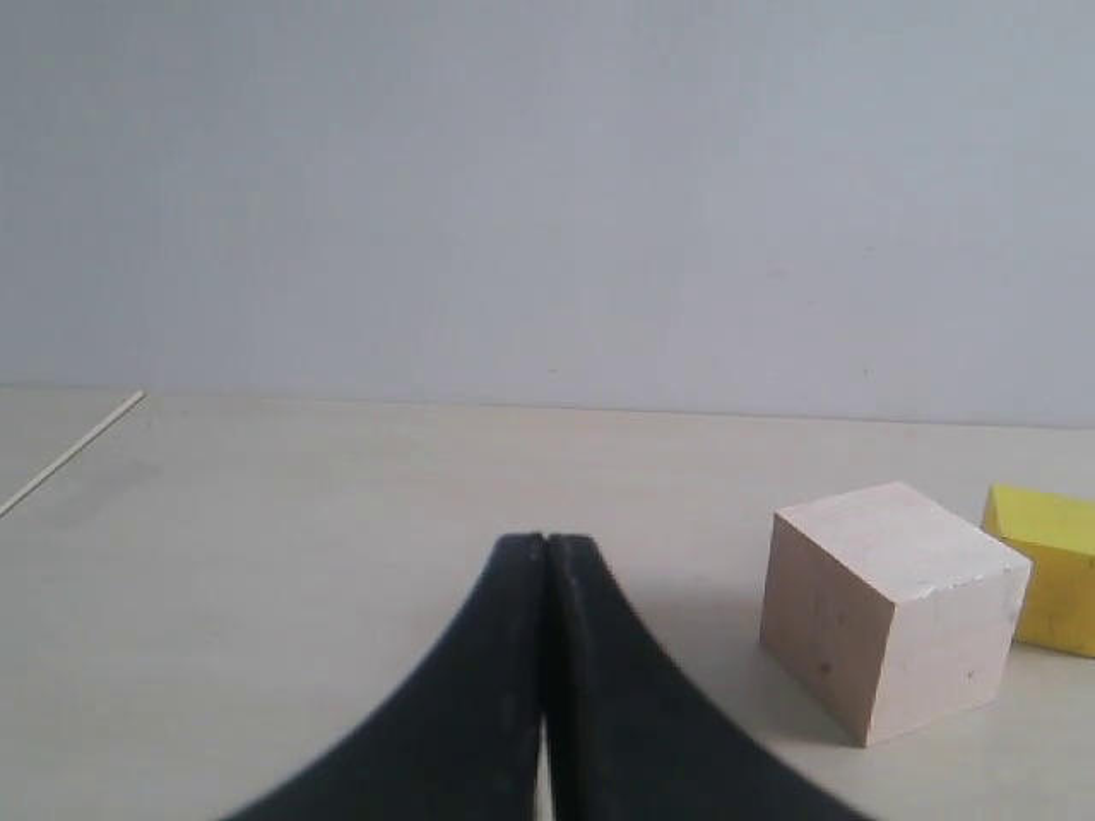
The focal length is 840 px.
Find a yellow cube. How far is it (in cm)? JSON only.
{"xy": [1049, 563], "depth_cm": 43.2}
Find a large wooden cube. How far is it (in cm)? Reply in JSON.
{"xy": [888, 608], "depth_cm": 35.4}
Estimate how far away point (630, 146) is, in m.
0.632
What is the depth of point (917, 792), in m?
0.359
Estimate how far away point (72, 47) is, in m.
0.624
